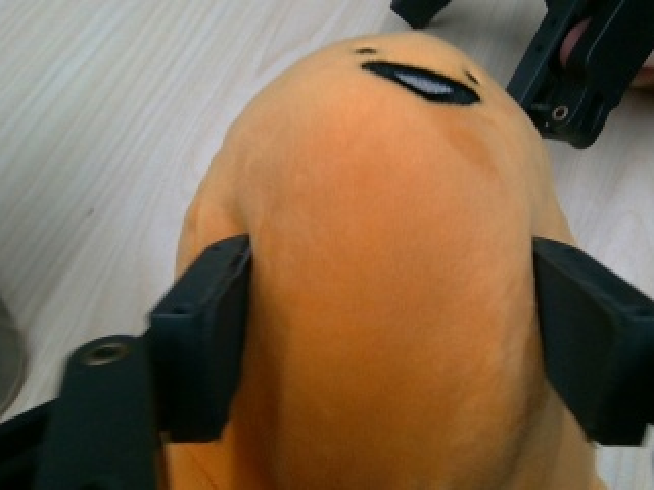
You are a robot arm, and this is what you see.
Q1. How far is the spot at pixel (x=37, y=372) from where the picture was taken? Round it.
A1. Close to 0.19m.

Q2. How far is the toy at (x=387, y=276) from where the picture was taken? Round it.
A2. Close to 0.08m.

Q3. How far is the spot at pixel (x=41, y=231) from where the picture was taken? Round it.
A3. Close to 0.22m.

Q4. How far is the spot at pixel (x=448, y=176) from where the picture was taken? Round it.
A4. Close to 0.08m.

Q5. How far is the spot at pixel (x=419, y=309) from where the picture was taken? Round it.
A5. Close to 0.08m.

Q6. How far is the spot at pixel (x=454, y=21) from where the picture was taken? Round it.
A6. Close to 0.25m.

